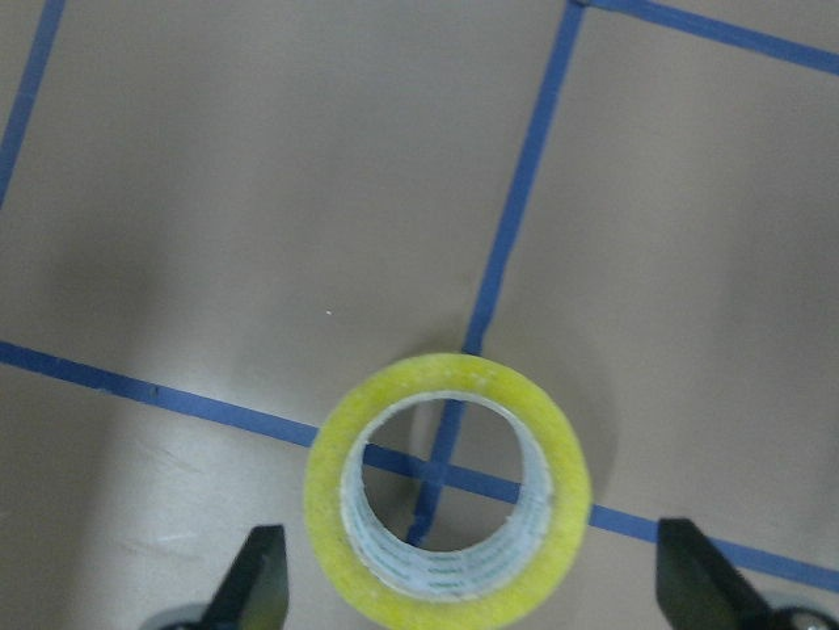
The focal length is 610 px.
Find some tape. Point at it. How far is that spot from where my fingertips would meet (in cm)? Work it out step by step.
Where the fingertips would meet: pixel (468, 539), depth ≈ 16.0 cm
Tape: pixel (485, 584), depth ≈ 24.1 cm
Ahead = object depth - fingertip depth = 24.1 - 16.0 = 8.1 cm
Right of the fingertips ≈ 1.2 cm
Down from the fingertips ≈ 4.9 cm
Straight-line distance = sqrt(ahead^2 + right^2 + down^2) = sqrt(8.1^2 + 1.2^2 + 4.9^2) = 9.5 cm
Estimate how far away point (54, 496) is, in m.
0.283
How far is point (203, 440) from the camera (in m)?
0.282
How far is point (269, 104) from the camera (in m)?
0.285
